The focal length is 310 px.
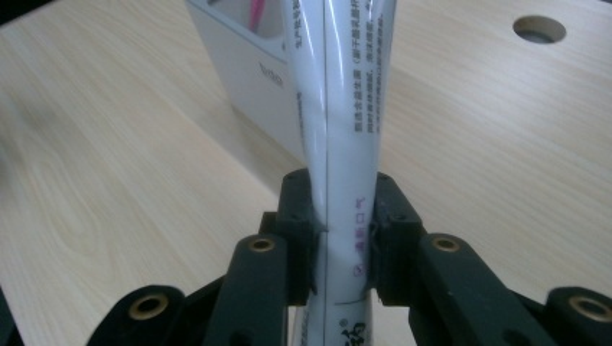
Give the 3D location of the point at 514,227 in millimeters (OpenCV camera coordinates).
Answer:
(149, 39, 222)

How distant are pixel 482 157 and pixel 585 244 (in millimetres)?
87

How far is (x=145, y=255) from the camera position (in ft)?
0.785

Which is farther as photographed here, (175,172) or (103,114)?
(103,114)

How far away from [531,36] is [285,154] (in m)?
0.287

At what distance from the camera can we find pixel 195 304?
6.3 centimetres

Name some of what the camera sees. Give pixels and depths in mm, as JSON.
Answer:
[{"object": "tube", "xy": [339, 130], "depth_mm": 78}, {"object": "holder", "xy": [246, 71], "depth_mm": 231}]

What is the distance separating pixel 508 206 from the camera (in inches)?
9.04

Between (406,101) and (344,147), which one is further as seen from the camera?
(406,101)

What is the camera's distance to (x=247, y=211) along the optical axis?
25.0 centimetres

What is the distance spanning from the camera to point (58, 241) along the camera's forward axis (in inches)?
9.98

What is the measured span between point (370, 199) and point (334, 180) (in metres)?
0.012

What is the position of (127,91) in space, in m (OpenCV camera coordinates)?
(-0.192, -0.088, 0.338)

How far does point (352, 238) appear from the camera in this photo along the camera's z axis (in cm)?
8.3

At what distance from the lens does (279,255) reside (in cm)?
6.6

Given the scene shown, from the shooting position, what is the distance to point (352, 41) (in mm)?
74

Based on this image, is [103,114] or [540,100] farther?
[103,114]

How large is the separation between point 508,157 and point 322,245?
0.760 feet
